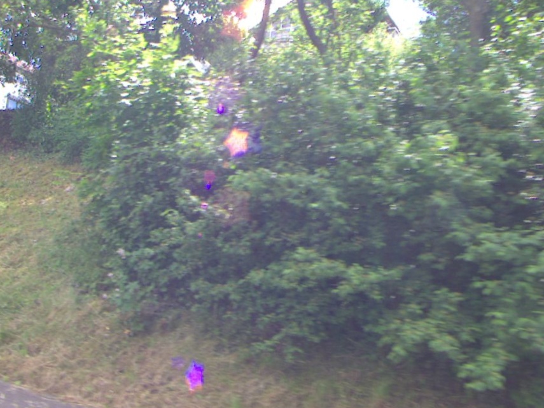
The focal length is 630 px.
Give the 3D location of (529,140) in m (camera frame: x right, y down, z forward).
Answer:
(1.90, -0.44, 5.07)

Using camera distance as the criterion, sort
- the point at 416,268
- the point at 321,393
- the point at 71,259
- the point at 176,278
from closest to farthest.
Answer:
the point at 321,393 < the point at 416,268 < the point at 176,278 < the point at 71,259

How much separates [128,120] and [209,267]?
2.06m

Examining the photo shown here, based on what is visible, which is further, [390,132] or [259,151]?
[259,151]

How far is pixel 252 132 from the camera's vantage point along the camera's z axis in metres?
6.83

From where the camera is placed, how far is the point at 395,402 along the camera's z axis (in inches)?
207

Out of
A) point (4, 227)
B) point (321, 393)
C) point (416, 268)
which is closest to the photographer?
point (321, 393)

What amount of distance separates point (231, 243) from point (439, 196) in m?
3.07

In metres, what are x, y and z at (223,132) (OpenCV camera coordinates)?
(-0.49, -0.67, 6.20)

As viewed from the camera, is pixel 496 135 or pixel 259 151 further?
pixel 259 151

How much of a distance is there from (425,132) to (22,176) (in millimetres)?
10382

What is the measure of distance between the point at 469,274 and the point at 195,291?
255 cm

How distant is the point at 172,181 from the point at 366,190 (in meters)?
2.26

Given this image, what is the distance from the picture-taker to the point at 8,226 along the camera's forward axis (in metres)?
9.90

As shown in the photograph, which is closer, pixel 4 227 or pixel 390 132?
pixel 390 132

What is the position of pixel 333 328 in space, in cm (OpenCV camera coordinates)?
(58, 117, 614)

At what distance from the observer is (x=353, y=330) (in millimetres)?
6100

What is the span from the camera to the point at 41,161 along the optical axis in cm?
1421

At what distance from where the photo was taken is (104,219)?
7.67 m

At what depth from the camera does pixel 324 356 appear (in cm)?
598

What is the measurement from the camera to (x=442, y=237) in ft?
17.6

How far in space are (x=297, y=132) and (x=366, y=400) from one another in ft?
7.97

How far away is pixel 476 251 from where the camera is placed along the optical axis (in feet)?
17.2
